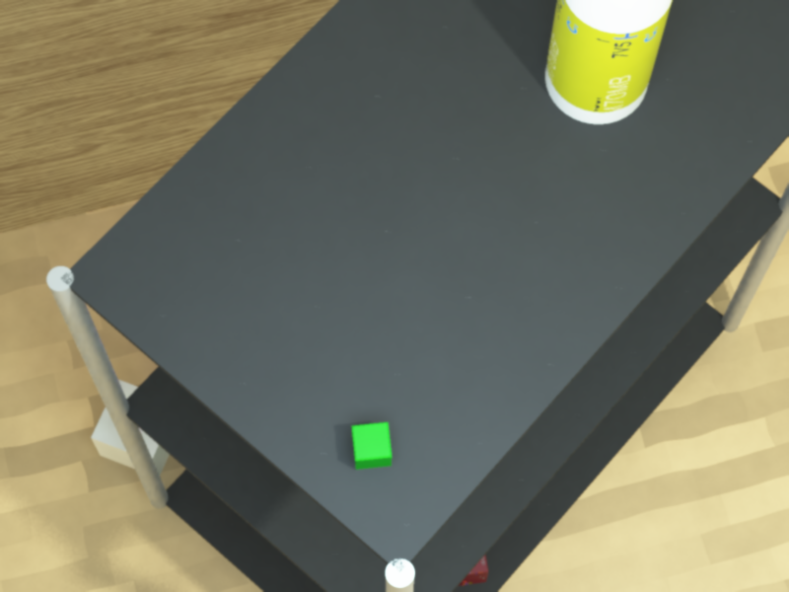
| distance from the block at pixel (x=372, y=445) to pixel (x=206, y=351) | 0.1 m |
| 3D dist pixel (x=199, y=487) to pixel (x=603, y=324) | 0.6 m |
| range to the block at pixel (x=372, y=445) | 1.0 m |
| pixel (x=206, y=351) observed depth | 1.1 m |
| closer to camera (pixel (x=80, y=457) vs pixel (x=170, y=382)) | Pixel (x=170, y=382) |
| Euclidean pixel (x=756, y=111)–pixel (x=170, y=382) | 0.5 m |
